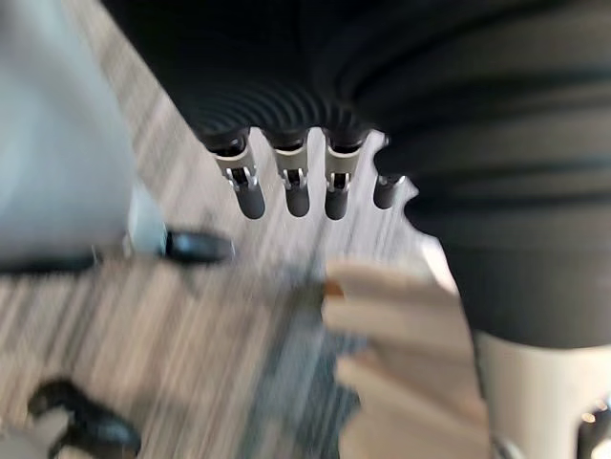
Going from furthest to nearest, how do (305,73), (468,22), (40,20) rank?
1. (40,20)
2. (305,73)
3. (468,22)

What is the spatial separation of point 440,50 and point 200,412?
0.597m

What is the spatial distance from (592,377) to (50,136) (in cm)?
23.9

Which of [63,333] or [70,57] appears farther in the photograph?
[63,333]

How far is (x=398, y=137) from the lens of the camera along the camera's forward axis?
64 millimetres

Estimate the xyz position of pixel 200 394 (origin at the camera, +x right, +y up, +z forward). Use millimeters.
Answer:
(-195, -267, 499)

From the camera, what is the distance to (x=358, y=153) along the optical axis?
137mm

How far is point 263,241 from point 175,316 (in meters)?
0.198

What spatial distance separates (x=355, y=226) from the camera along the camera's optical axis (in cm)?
61.8

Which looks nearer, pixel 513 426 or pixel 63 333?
pixel 513 426

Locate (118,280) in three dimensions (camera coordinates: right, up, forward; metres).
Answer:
(-0.317, -0.068, 0.472)

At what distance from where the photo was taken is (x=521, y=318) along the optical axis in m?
0.065

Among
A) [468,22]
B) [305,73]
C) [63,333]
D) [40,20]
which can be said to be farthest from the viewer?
[63,333]

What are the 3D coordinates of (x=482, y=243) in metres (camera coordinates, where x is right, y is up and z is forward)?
(0.035, -0.001, 0.061)

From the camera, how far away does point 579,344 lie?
0.202 ft

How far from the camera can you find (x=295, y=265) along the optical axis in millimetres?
569

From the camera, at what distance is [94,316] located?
460 millimetres

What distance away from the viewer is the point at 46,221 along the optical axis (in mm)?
179

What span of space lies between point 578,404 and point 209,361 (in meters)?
0.529

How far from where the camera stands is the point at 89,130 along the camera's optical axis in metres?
0.174

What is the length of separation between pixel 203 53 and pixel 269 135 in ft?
0.169

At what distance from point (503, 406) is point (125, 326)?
540mm
